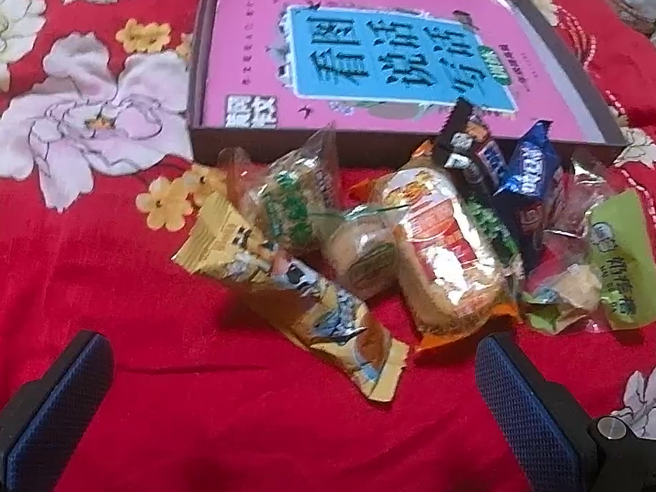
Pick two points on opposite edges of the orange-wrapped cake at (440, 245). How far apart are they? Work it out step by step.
Physical size ≈ 3.9 cm
Endpoints: (400, 258), (480, 233)
Apparent size = √((480 − 400)² + (258 − 233)²) = 84 px
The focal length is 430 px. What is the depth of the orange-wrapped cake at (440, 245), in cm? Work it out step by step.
Depth = focal length × physical size ÷ apparent size = 430 × 3.9 ÷ 84 = 20.0 cm
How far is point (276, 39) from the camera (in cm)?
30.2
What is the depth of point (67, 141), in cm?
22.1
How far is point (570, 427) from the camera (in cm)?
6.4
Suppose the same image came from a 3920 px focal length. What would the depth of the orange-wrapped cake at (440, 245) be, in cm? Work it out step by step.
Depth = focal length × physical size ÷ apparent size = 3920 × 3.9 ÷ 84 = 182.0 cm
